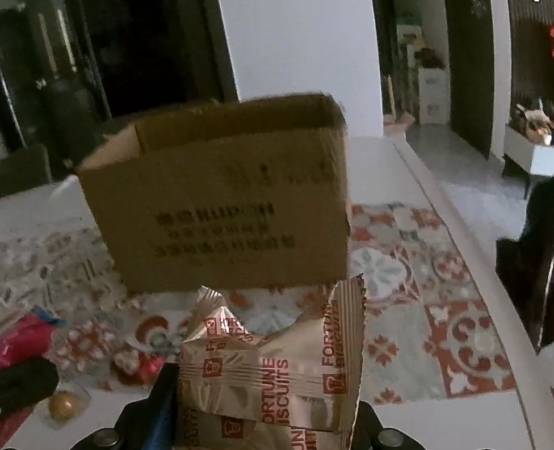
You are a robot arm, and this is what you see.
Operator: Is point (286, 4) less than 88 centimeters away from where the picture was taken?
Robot: no
Operator: Which has the larger distance to the camera, point (61, 259) or point (448, 260)?
Robot: point (61, 259)
Operator: What's the camera's distance to point (304, 427)? (Unit: cm) Just the number.
Robot: 7.3
Operator: How far is point (541, 378) to point (450, 20)? (Unit: cm) Just the number.
Robot: 348.8
